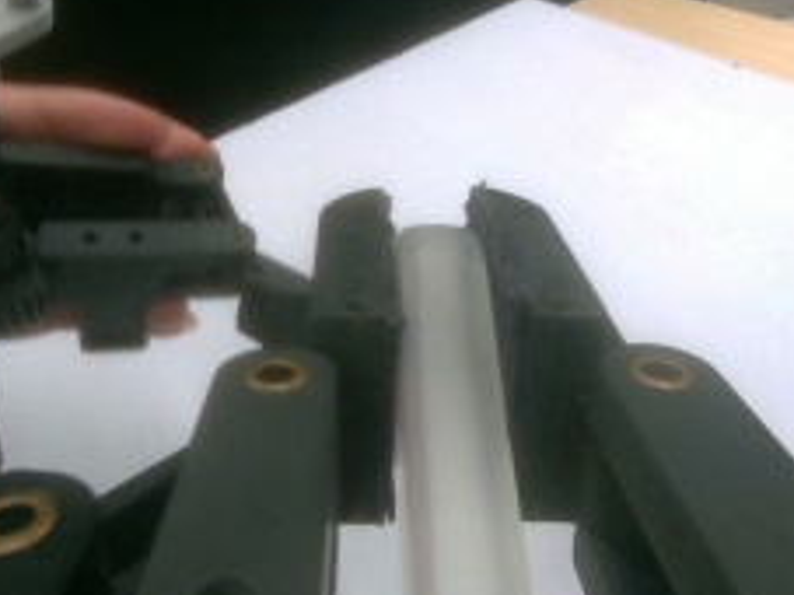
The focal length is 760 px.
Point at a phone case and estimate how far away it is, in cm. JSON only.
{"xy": [452, 425], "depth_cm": 7.7}
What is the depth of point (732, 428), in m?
0.063
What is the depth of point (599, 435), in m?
0.070
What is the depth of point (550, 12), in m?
0.566
